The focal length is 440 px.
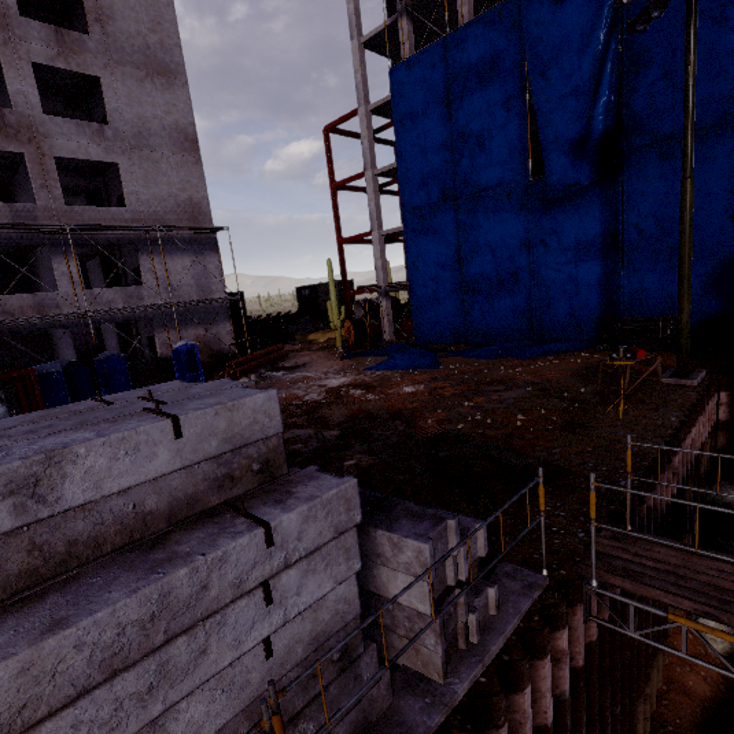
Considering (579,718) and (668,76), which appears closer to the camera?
(579,718)

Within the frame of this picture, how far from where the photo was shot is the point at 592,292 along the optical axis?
811 inches

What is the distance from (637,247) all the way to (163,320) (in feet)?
78.1

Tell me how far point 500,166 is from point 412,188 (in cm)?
560

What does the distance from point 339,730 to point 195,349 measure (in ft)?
70.7

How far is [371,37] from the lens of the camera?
28868 mm

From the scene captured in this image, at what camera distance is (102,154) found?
2247 centimetres

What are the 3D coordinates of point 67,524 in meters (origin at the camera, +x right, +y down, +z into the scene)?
(-1.83, 0.97, 2.63)

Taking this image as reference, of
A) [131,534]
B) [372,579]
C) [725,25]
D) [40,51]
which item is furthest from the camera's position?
[40,51]

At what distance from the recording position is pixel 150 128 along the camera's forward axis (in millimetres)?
24067

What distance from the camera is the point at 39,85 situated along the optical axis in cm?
2334

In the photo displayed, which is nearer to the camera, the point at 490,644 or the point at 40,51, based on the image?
the point at 490,644

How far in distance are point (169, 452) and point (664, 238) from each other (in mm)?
21257

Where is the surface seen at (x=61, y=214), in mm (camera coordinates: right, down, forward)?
(-14689, -7285, 21274)

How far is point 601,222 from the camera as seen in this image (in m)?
19.8

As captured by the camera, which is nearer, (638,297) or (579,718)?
(579,718)

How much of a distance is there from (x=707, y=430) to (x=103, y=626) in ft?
47.6

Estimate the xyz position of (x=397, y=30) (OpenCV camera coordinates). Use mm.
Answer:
(1915, -21134, 28494)

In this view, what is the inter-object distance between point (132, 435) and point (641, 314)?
21522 millimetres

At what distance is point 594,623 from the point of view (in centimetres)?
578

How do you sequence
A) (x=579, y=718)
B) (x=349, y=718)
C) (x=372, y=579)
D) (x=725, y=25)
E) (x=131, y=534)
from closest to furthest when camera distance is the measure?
(x=131, y=534) < (x=349, y=718) < (x=372, y=579) < (x=579, y=718) < (x=725, y=25)

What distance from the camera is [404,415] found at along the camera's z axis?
13.3 metres

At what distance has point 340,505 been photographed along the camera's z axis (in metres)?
3.41
